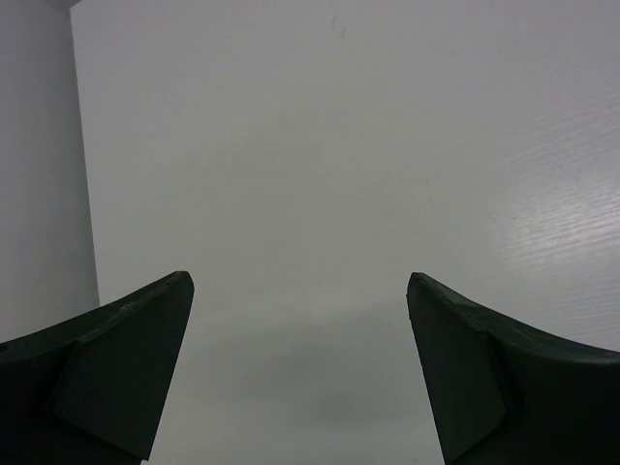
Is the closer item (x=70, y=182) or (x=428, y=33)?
(x=428, y=33)

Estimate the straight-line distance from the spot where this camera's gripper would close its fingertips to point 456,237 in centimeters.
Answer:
18.9

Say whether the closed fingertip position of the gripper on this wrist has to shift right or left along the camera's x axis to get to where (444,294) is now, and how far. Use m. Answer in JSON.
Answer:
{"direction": "right", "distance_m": 0.046}

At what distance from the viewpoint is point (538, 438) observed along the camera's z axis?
6.6cm

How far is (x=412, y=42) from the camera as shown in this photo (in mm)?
328

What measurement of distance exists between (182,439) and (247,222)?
22.6cm

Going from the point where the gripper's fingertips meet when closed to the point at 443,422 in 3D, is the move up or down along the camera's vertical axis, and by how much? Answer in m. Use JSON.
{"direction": "down", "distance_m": 0.038}

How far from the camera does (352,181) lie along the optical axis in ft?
1.101

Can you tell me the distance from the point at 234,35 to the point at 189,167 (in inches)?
5.94

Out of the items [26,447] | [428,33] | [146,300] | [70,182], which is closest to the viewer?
[26,447]

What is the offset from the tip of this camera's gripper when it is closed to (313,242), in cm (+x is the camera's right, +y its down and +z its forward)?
(0.7, -1.2, 19.4)

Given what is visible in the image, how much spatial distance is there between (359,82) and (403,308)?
20.4 centimetres

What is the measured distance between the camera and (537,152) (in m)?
0.280

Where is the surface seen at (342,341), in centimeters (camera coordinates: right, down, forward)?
(2.5, 8.8, 32.2)

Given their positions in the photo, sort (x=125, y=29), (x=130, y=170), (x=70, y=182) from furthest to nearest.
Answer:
(x=70, y=182), (x=125, y=29), (x=130, y=170)

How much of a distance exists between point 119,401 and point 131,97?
45.5 centimetres

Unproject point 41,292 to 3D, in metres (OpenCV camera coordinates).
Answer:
(-0.326, 0.065, 0.449)

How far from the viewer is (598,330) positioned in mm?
253

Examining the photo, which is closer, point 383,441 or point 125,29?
point 383,441

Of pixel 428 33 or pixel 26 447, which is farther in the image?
pixel 428 33

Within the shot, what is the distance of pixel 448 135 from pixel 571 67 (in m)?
0.097

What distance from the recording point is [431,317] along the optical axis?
4.73 inches

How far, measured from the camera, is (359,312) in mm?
319

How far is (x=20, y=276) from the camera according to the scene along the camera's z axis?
43.4 cm

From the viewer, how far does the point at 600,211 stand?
10.26 inches

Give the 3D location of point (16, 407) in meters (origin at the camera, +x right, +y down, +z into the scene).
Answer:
(-0.050, 0.029, 0.063)

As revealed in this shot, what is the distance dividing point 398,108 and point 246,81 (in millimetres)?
166
